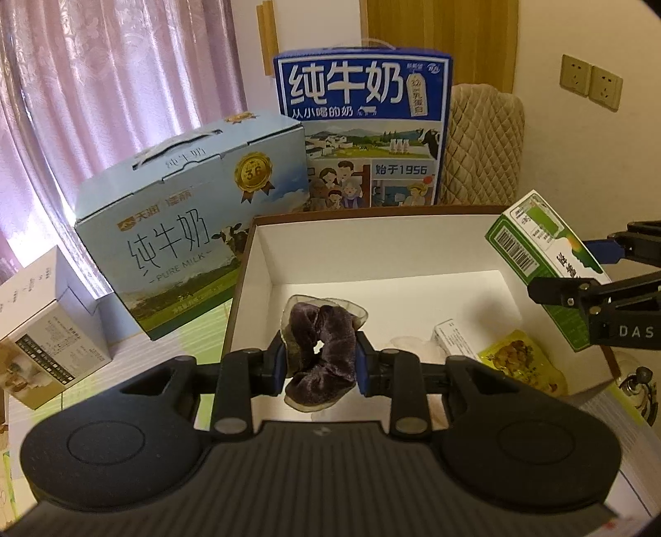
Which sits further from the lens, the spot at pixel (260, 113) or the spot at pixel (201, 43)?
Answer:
The spot at pixel (201, 43) lies farther out.
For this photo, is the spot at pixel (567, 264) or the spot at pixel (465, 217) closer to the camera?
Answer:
The spot at pixel (567, 264) is in front.
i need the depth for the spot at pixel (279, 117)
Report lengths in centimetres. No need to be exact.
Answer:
That's 35 cm.
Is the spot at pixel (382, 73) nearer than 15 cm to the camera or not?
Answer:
no
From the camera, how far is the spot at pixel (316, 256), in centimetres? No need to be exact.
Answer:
That's 39 cm.
